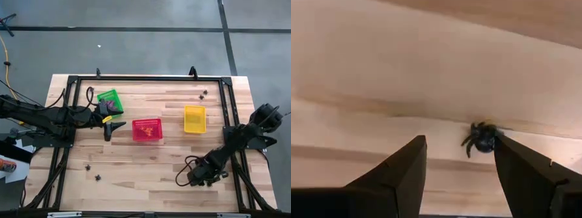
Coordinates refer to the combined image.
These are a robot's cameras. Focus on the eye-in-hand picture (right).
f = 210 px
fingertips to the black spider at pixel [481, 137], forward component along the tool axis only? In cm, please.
approx. 0.5 cm
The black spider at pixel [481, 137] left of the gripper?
no
